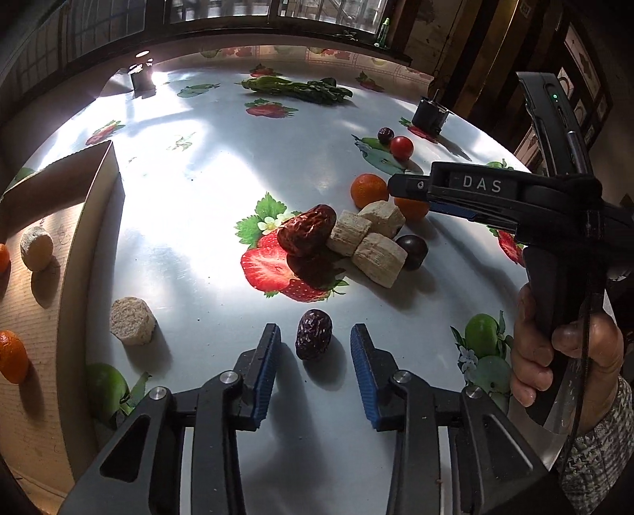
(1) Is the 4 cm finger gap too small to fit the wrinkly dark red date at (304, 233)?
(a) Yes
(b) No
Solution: b
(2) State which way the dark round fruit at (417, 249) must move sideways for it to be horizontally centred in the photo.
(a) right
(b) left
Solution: b
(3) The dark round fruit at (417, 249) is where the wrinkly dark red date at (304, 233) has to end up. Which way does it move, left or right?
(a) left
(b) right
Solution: b
